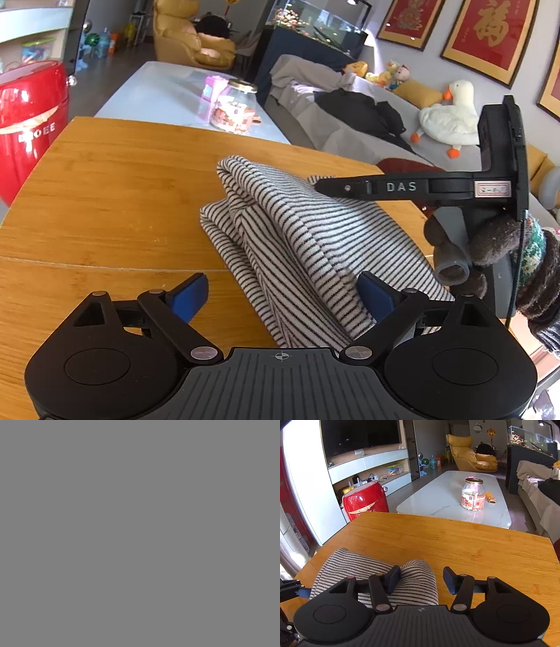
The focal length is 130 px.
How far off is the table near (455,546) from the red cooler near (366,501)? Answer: Taking depth into account, the red cooler near (366,501) and the table near (455,546) are 56.4 cm apart.
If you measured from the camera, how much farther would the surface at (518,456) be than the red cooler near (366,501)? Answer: Relative to the red cooler near (366,501), the surface at (518,456) is further back by 71.9 cm.
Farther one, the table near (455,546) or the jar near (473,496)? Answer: Measured from the camera, the farther of the table near (455,546) and the jar near (473,496) is the jar.
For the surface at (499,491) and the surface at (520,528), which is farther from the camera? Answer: Of the two, the surface at (499,491) and the surface at (520,528), the farther is the surface at (520,528).
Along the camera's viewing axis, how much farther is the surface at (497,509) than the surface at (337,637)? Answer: The distance from the camera to the surface at (497,509) exceeds that to the surface at (337,637) by 60.0 cm.
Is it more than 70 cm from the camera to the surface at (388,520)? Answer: No
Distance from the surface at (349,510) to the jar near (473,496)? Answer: The vector from the jar near (473,496) to the surface at (349,510) has a length of 66.7 cm.
